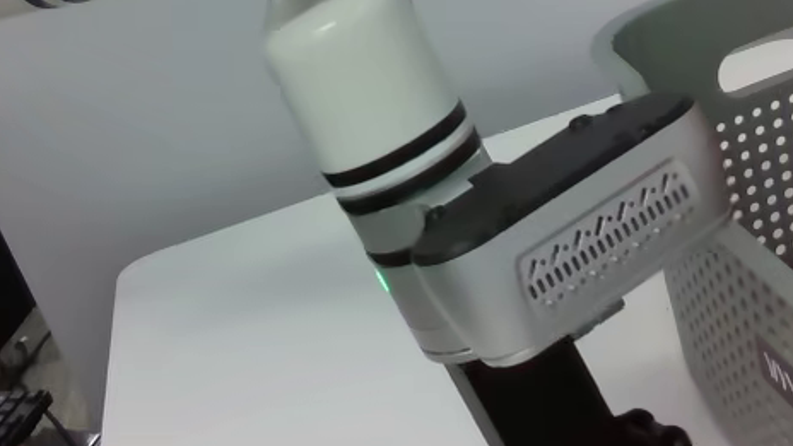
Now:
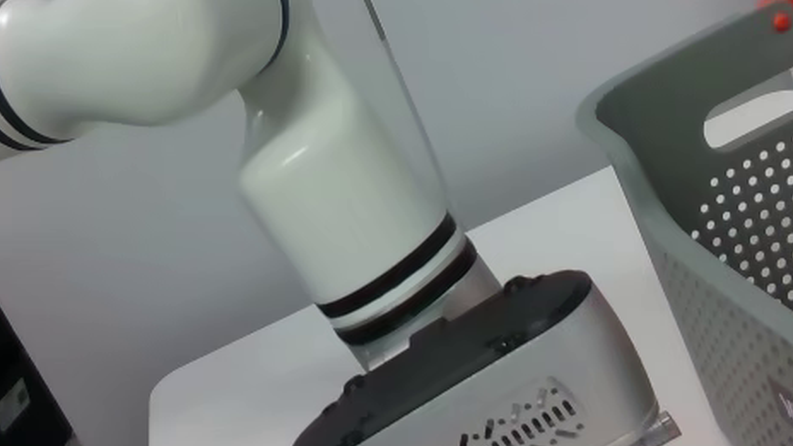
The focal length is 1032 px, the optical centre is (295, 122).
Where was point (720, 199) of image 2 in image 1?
[724, 145]
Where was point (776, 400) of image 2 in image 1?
[760, 358]
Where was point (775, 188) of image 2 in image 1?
[781, 140]
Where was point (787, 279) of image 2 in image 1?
[778, 233]
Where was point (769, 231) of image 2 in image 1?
[768, 183]
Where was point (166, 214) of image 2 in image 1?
[150, 99]
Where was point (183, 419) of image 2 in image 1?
[148, 305]
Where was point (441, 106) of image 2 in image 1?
[443, 19]
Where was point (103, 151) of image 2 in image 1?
[91, 27]
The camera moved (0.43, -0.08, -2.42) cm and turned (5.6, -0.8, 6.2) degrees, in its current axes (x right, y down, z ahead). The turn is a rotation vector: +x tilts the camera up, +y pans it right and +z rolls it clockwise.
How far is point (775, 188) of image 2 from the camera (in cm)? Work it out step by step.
Match in image 1: (781, 140)
Lens distortion: small
Corrected for the turn = (781, 140) rotated by (-5.6, 0.8, -6.2) degrees = (805, 188)
Shift in x = 805 - 775 = 30 px
Pixels from centre = 805 - 295 = 510 px
Depth = (focal length × move right - pixels from centre × move ahead) / shift = (1032 × 0.43 - 510 × (-2.42)) / 30 = (443.76 - (-1234.2)) / 30 = 1677.96 / 30 = 55.9 cm
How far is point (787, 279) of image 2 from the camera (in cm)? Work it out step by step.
Match in image 1: (778, 233)
Lens distortion: small
Corrected for the turn = (778, 233) rotated by (-5.6, 0.8, -6.2) degrees = (817, 282)
Shift in x = 817 - 787 = 30 px
Pixels from centre = 817 - 295 = 522 px
Depth = (focal length × move right - pixels from centre × move ahead) / shift = (1032 × 0.43 - 522 × (-2.42)) / 30 = (443.76 - (-1263.24)) / 30 = 1707 / 30 = 56.9 cm
